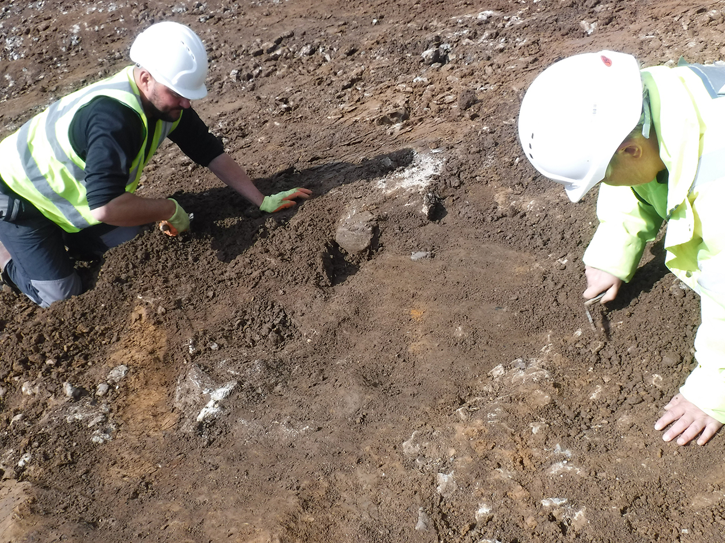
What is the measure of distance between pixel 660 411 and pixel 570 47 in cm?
349

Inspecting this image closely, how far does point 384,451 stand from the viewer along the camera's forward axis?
2.65 metres

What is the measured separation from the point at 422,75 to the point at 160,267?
2.82 metres

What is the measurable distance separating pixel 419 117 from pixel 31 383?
326 centimetres

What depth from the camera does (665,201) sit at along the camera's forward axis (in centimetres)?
228

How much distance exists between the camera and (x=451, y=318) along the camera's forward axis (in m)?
3.23

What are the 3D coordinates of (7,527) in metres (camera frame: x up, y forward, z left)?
(-1.05, 2.46, 1.45)

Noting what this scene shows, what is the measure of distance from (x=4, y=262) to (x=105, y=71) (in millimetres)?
3196

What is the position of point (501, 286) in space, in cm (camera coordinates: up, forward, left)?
(-9, 334, -77)

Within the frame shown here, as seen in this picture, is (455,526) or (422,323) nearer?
(455,526)

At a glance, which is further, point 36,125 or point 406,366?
point 36,125

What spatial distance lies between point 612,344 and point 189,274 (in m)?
2.52

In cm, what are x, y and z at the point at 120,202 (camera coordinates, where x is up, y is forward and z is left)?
(40, 347, 140)

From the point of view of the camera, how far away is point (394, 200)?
400 cm

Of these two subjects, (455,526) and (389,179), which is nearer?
(455,526)

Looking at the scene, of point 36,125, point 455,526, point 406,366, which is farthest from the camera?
point 36,125

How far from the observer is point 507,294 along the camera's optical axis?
3.29 metres

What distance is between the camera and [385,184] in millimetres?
4153

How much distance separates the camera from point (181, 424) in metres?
2.97

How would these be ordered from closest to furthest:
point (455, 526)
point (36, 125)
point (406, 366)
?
point (455, 526) < point (406, 366) < point (36, 125)

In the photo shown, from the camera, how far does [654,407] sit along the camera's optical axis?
2564mm

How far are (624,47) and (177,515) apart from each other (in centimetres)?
453

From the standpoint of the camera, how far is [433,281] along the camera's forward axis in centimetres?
348
